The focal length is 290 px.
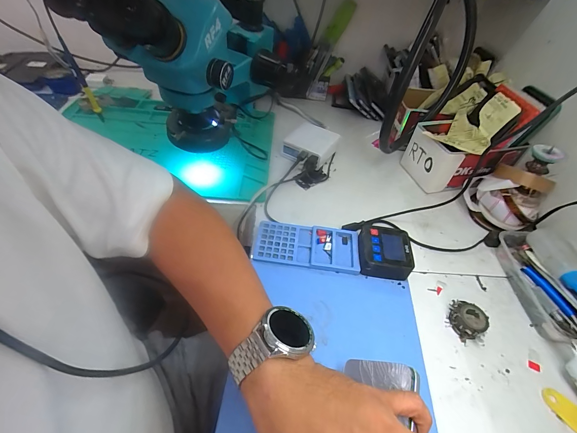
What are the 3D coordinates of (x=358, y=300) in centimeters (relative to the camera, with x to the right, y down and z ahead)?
(9.1, 11.1, 38.6)

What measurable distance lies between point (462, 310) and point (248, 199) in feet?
1.145

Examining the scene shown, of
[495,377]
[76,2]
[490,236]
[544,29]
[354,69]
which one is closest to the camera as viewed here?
[76,2]

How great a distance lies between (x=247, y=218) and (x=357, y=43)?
65.7cm

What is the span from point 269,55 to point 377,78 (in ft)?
1.419

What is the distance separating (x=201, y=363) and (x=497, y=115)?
624 mm

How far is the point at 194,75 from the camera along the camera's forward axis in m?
0.354

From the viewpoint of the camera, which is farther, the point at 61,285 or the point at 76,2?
the point at 76,2

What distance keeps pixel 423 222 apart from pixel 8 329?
0.518 metres

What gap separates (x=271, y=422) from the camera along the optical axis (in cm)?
20.6

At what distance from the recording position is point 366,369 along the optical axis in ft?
0.948

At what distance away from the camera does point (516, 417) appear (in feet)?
1.048

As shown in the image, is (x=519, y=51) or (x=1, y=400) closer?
(x=1, y=400)

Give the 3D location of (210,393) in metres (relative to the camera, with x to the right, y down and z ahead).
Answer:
(-0.120, 0.270, 0.449)

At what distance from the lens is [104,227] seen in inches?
10.71

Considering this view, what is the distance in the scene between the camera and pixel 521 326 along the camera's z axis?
0.393 meters

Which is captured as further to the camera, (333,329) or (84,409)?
(333,329)

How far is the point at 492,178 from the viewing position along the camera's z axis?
49.0 cm

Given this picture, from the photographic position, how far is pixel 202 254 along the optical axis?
0.279 metres

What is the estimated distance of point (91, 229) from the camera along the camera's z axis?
26.4 centimetres

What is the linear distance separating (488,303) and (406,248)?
0.137 m

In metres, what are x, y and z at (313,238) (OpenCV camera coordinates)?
(0.037, 0.032, 0.442)

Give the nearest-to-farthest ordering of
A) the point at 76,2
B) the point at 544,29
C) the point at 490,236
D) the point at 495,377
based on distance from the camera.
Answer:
the point at 76,2 → the point at 495,377 → the point at 490,236 → the point at 544,29
